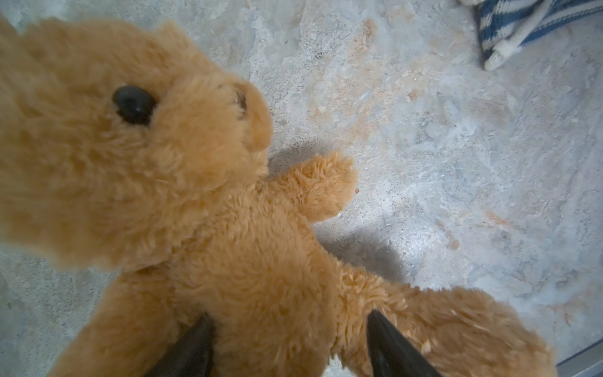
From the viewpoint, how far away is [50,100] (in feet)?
0.21

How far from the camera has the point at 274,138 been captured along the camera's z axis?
17.6 centimetres

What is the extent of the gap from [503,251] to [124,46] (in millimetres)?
287

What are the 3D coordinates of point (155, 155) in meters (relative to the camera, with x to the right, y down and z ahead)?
(-0.048, -0.015, 0.074)

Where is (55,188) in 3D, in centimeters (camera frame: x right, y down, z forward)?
(-7.4, -0.4, 6.6)

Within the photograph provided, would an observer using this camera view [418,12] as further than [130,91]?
Yes

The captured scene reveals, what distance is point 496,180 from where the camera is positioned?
7.19 inches

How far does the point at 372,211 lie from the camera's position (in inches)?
7.12

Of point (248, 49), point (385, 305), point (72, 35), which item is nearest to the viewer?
point (72, 35)

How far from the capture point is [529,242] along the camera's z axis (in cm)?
18.6

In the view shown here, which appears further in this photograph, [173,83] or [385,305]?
[385,305]

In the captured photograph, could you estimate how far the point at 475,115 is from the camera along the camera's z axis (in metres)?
0.18

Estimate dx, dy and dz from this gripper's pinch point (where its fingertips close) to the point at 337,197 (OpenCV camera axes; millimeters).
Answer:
(33, -53, 53)

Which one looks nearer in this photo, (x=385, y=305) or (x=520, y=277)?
(x=385, y=305)

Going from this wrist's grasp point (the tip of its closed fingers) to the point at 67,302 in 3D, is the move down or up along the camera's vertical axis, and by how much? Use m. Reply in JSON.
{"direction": "down", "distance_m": 0.029}

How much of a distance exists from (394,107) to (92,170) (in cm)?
19.8

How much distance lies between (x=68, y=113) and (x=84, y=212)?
29 mm

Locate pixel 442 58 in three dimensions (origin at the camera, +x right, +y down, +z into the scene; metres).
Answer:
(0.128, -0.112, 0.178)

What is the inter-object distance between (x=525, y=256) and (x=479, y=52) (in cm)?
17.0

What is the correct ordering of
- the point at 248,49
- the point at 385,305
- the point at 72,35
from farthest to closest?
the point at 248,49
the point at 385,305
the point at 72,35

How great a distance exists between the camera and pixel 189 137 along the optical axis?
0.254ft

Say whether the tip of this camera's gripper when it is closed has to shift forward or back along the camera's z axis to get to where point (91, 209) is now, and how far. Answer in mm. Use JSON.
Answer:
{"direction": "back", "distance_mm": 24}

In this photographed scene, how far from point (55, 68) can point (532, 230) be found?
1.042 feet

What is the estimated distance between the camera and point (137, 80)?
7.7 cm

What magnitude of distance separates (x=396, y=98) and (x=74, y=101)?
19.9 cm

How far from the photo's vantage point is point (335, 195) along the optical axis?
146 millimetres

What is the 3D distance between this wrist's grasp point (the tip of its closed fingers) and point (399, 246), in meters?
0.13
